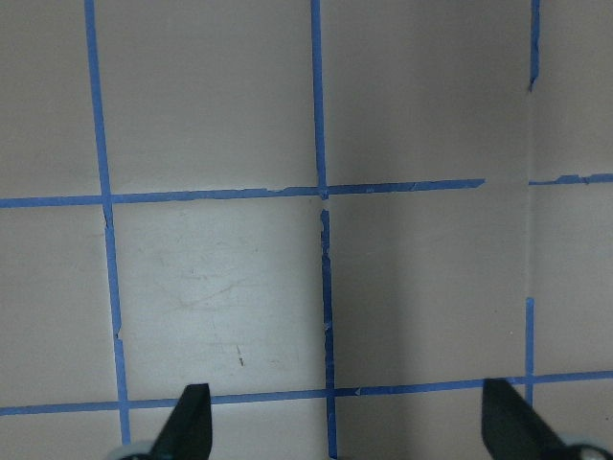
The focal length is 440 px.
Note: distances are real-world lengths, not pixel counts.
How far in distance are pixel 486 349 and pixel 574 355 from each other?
11.1cm

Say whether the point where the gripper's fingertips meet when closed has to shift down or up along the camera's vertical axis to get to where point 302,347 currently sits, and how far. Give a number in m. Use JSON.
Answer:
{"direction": "down", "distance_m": 0.078}

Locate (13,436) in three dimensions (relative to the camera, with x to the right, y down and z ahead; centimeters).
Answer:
(-34.4, 23.9, 51.5)

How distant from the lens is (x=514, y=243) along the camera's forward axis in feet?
1.70

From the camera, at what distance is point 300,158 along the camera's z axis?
0.50m

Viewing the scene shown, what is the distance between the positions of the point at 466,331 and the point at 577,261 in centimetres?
15.4

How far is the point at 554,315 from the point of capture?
0.53 m

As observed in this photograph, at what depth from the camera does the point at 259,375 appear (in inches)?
20.53

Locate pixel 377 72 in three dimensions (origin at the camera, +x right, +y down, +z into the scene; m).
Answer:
(0.076, -0.176, 0.490)

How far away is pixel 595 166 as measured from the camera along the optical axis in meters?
0.51

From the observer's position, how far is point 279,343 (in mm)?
519

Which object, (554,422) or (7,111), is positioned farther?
(554,422)

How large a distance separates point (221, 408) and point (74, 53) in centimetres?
42.9

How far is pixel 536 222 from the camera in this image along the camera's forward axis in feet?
1.70

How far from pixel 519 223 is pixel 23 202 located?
0.56 m

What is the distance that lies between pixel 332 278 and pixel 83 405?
325 mm

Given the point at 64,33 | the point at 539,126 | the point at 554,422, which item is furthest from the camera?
the point at 554,422

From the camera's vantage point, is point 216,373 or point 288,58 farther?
point 216,373

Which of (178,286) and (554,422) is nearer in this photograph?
(178,286)

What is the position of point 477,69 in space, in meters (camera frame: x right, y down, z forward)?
(0.188, -0.181, 0.495)

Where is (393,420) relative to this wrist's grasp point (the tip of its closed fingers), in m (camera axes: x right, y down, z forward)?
(0.089, 0.170, 0.375)

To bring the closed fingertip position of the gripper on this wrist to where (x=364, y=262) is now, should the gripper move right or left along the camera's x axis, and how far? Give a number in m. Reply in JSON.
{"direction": "right", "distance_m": 0.051}

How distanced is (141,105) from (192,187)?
103 millimetres

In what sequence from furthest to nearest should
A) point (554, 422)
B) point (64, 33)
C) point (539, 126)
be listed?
1. point (554, 422)
2. point (539, 126)
3. point (64, 33)

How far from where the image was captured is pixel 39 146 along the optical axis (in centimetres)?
48.2

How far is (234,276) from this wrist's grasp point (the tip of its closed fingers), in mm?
361

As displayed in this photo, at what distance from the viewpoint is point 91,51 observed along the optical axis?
18.69 inches
